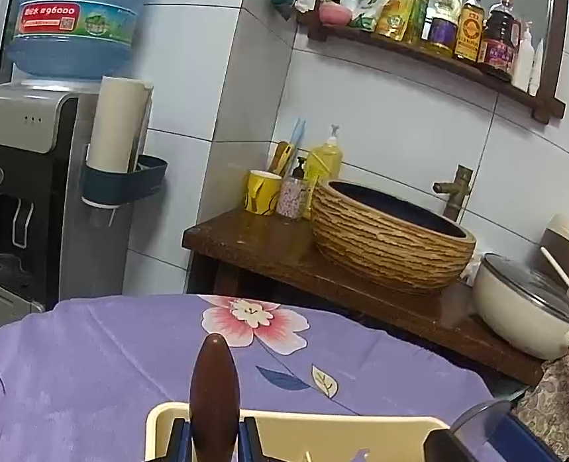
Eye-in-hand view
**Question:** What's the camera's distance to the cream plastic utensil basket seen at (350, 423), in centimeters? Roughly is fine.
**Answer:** About 16 centimetres.

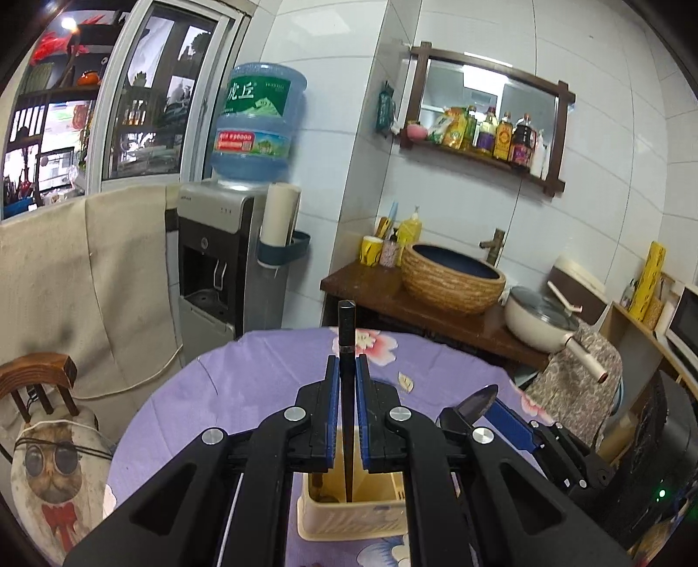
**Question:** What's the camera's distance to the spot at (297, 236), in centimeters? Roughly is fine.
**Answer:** About 84 centimetres.

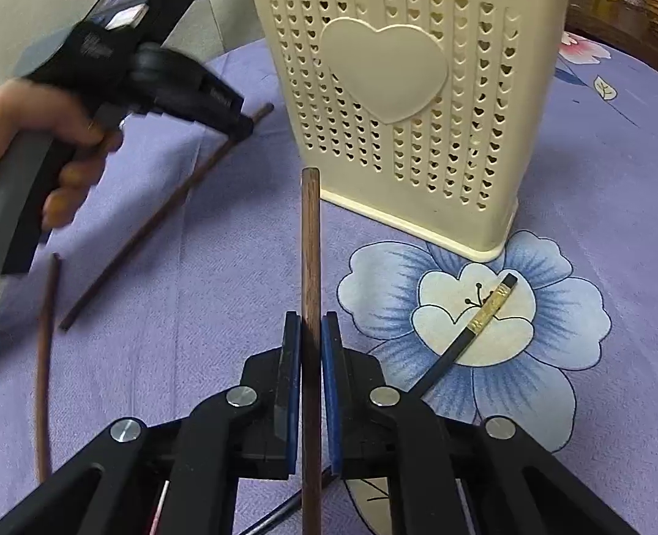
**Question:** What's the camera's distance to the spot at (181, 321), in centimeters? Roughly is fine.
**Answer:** About 19 centimetres.

